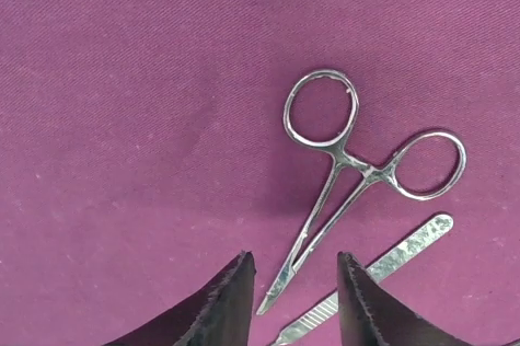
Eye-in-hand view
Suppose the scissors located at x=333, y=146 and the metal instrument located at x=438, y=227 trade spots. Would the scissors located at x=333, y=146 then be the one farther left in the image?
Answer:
no
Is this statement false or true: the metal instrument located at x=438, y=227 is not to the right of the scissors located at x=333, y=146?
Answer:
false
